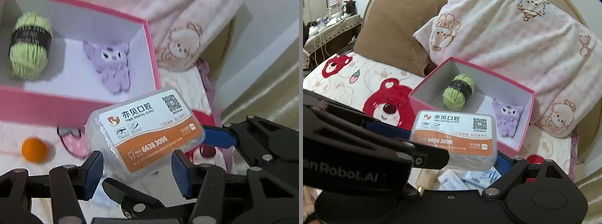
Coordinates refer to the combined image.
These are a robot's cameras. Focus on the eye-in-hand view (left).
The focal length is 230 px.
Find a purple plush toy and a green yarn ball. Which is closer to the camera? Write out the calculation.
Purple plush toy: at (110, 63), depth ≈ 45.3 cm
Green yarn ball: at (31, 45), depth ≈ 33.5 cm
Comparison: 33.5 < 45.3
Closer to the camera: green yarn ball
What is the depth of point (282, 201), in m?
0.061
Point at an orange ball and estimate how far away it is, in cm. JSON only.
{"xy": [34, 149], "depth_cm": 30.4}
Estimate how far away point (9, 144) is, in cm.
32.0
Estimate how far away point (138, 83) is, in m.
0.447
